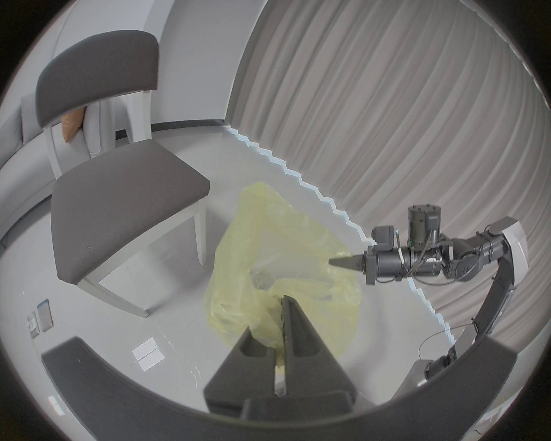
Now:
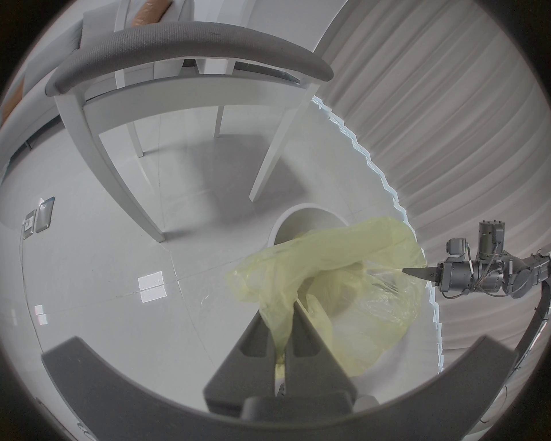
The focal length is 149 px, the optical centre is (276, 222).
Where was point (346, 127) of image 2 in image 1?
[274, 156]
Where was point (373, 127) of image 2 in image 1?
[296, 150]
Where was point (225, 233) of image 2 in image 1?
[190, 296]
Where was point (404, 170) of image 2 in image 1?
[333, 179]
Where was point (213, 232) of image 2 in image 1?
[181, 298]
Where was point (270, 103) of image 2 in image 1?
[178, 221]
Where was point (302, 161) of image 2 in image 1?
[236, 210]
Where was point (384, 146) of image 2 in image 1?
[310, 164]
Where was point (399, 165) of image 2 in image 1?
[327, 175]
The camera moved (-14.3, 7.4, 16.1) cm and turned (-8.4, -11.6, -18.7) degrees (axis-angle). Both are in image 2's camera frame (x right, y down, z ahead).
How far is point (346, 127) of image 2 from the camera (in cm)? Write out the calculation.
In image 1: (274, 156)
Lens distortion: too large to triangulate
Depth by eye ≈ 121.8 cm
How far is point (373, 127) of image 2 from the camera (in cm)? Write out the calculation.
In image 1: (296, 150)
Lens distortion: too large to triangulate
Depth by eye ≈ 100.4 cm
